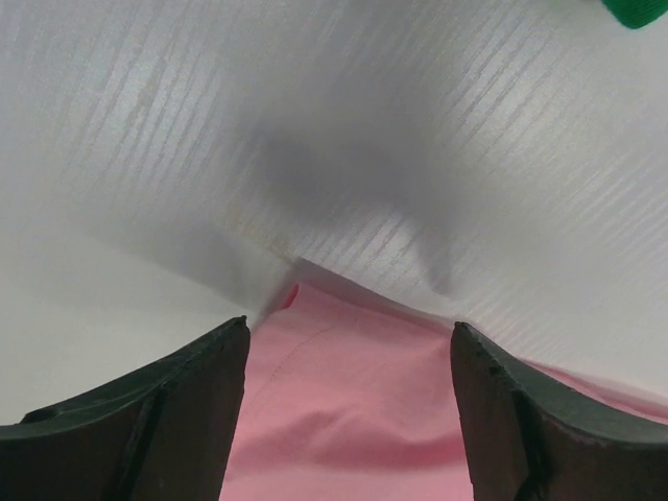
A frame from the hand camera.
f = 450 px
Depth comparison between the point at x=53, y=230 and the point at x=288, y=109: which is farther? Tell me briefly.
It's the point at x=53, y=230.
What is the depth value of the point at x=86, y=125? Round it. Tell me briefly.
About 13 cm from the camera.
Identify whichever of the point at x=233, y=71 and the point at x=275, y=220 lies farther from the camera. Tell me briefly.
That would be the point at x=275, y=220.
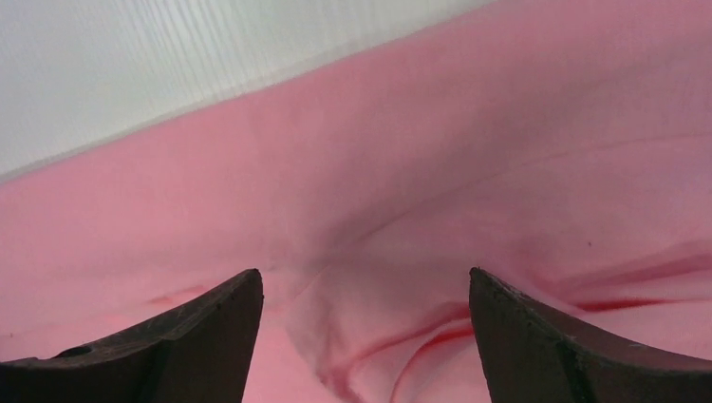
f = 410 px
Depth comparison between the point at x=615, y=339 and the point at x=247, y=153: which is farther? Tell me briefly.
It's the point at x=247, y=153.
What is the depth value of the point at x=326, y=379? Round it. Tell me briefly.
About 21 cm from the camera.
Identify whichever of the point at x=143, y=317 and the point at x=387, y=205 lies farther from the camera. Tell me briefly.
That would be the point at x=143, y=317.
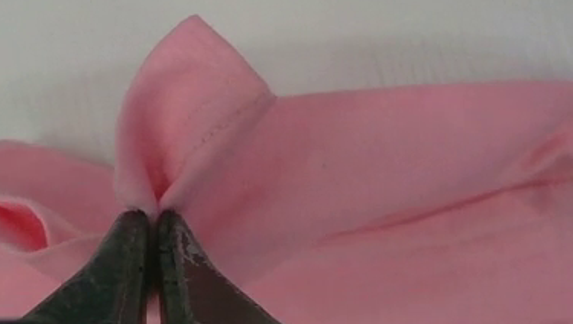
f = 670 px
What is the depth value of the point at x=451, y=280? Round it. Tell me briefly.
About 24 cm from the camera.
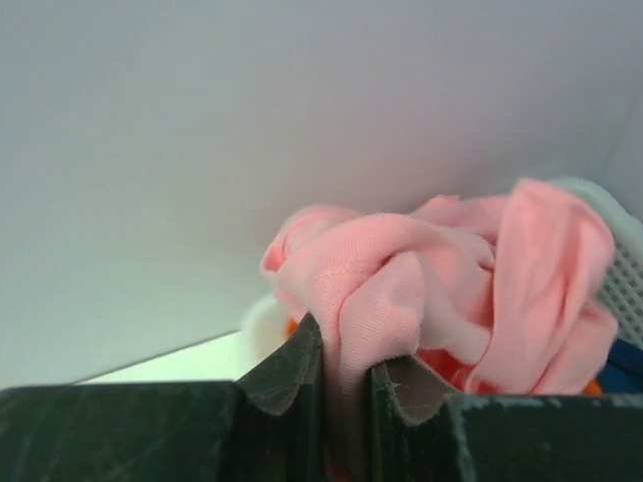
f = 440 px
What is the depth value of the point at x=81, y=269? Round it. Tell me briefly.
About 34 cm from the camera.
